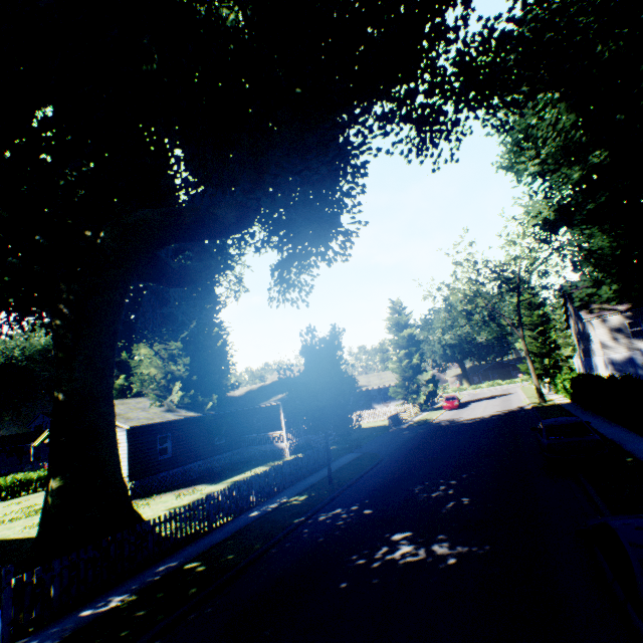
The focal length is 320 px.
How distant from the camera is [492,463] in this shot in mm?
14523

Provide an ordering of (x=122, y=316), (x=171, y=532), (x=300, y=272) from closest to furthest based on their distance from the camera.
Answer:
1. (x=171, y=532)
2. (x=122, y=316)
3. (x=300, y=272)

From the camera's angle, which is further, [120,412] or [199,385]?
[199,385]

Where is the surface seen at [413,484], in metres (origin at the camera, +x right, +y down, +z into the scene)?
(3.86, 6.86, 13.51)

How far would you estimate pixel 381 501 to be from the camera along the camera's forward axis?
12164 mm

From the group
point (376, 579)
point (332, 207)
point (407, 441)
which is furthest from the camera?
point (407, 441)

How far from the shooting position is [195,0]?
11.7 m

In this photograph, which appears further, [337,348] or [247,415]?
[247,415]

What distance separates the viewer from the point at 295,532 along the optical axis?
35.1 feet

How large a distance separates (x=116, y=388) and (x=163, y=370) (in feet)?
33.2

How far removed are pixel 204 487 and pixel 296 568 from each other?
14032 mm

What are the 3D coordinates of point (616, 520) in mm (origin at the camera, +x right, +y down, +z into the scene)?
(4547, 3075, 4957)

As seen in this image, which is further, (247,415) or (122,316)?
(247,415)

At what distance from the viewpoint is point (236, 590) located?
25.8ft

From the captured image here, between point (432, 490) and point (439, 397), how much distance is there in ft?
158

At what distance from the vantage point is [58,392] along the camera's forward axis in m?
10.5

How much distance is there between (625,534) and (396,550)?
5.43 metres

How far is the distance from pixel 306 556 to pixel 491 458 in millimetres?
10677

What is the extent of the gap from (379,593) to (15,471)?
71.9 m

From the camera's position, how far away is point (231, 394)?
110 ft

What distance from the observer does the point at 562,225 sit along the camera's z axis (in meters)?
27.7

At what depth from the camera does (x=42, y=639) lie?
705 centimetres

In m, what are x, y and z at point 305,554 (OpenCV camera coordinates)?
(-0.44, 6.57, 9.09)
